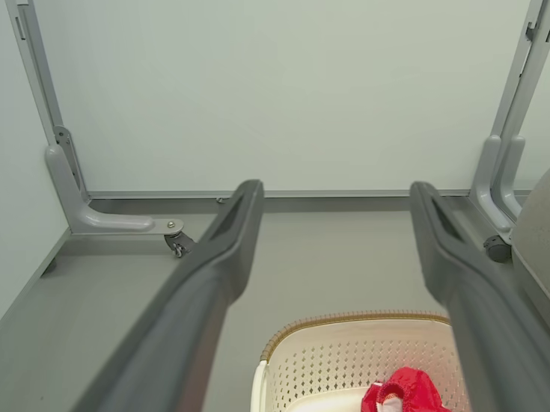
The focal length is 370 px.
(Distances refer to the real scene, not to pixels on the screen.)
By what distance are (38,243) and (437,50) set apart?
32.92 inches

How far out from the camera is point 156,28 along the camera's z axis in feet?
2.25

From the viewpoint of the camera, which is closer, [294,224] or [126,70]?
[126,70]

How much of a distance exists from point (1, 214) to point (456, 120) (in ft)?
2.87

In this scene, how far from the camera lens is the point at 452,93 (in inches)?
29.79

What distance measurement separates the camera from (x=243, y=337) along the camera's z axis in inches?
26.33

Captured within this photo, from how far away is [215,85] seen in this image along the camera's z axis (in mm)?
748

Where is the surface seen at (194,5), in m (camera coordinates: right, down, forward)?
(-0.148, -0.368, 0.662)

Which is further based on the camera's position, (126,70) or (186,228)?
(186,228)

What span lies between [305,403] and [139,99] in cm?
63.4

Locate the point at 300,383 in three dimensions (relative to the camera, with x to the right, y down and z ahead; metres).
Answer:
(0.038, 0.254, 0.546)

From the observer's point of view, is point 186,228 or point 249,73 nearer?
point 249,73

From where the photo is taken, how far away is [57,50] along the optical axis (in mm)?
707

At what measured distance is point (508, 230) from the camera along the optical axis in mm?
781

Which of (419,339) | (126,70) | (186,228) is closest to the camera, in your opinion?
(419,339)

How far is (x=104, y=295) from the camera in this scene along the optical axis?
0.76 metres

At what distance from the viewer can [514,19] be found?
0.67m

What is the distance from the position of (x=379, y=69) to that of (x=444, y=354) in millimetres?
546

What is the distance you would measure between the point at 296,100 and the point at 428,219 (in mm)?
717

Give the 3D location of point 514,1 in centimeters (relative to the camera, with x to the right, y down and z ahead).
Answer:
(48.3, -41.6, 64.5)

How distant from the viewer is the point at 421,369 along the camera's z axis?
21.37 inches

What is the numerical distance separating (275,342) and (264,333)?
20.2 centimetres

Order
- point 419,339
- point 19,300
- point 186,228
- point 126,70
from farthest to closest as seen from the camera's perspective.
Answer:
point 186,228 → point 126,70 → point 19,300 → point 419,339
